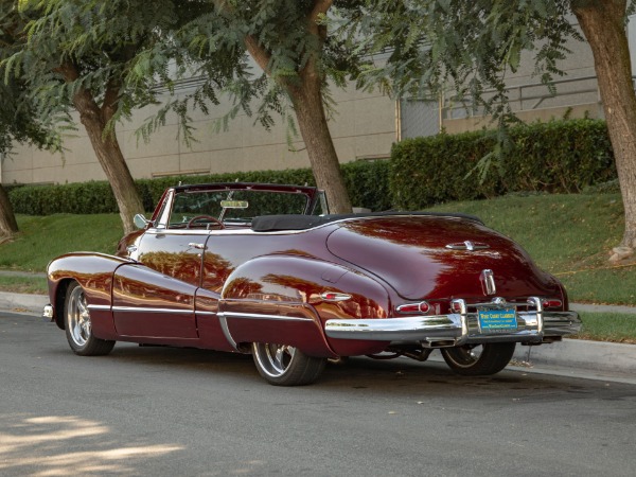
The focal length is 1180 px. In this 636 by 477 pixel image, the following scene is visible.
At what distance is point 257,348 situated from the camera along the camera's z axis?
8.86 meters

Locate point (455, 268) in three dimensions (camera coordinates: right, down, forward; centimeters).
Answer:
(96, 21, 819)

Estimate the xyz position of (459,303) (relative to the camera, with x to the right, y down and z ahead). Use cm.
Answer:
(96, 44, 797)

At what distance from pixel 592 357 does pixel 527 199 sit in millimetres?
9732

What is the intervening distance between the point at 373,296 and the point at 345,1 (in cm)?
1301

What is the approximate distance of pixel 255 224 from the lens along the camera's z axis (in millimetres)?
9023

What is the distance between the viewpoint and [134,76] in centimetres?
1672

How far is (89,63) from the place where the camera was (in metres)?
24.4

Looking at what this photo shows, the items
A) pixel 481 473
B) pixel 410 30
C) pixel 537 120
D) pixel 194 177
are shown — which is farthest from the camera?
pixel 194 177

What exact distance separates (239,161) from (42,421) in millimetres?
24505

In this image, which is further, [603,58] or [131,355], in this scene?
[603,58]

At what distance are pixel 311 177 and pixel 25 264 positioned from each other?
664cm

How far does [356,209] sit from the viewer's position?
20.4 m

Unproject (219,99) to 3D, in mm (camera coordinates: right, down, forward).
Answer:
(-2644, -3759, 31719)

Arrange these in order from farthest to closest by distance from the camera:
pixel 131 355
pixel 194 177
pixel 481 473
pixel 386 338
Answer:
pixel 194 177
pixel 131 355
pixel 386 338
pixel 481 473

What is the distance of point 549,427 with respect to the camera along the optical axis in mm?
6945

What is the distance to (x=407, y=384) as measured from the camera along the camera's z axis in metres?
8.89

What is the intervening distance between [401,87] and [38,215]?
2535cm

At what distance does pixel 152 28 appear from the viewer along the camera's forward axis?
1742 cm

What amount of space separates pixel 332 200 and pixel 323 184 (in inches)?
11.3

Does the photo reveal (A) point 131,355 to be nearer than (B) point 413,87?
Yes

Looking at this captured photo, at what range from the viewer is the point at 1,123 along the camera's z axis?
2694cm

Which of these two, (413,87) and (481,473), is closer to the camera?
(481,473)
